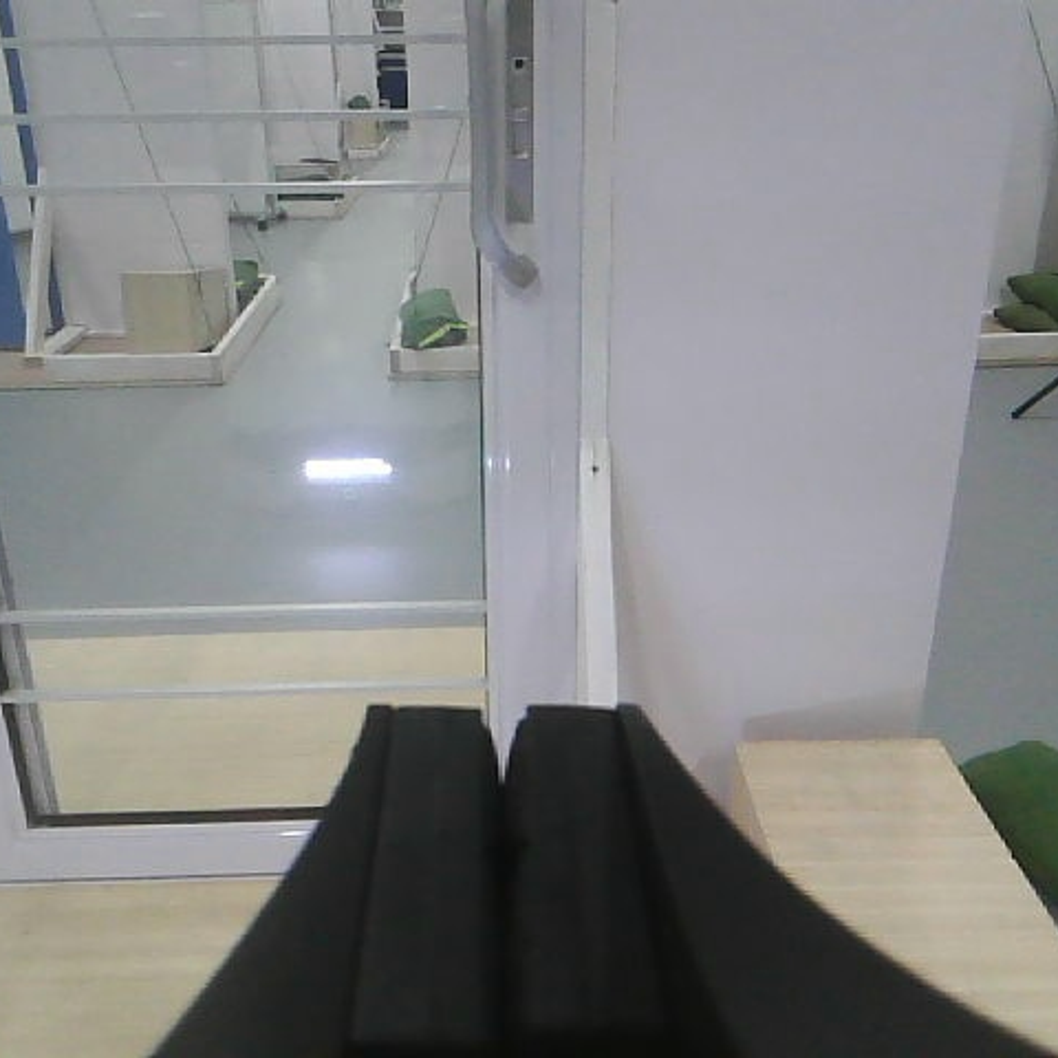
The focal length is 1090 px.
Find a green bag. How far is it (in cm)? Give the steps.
Position in the image: (433, 325)
Edge pixels: (431, 289), (436, 346)
Apparent size = √((436 - 431)² + (346 - 289)²) = 57 px
Real size ≈ 5.9 cm
Depth = focal length × real size / apparent size = 1090 × 5.9 / 57 = 112.8 cm
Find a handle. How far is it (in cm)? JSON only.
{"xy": [488, 131], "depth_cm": 101.7}
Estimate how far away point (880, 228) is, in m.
1.106
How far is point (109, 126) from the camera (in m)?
1.053
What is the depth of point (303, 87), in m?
1.040
